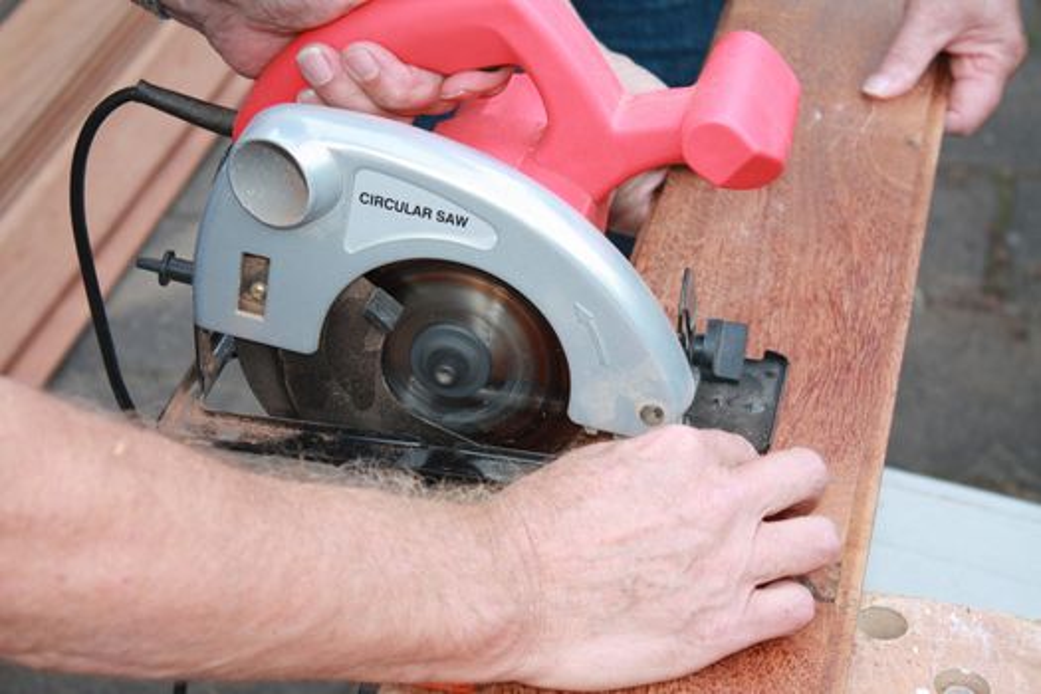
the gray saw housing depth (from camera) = 93 cm
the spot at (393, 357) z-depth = 98 cm
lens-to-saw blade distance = 98 cm
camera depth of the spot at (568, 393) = 97 cm
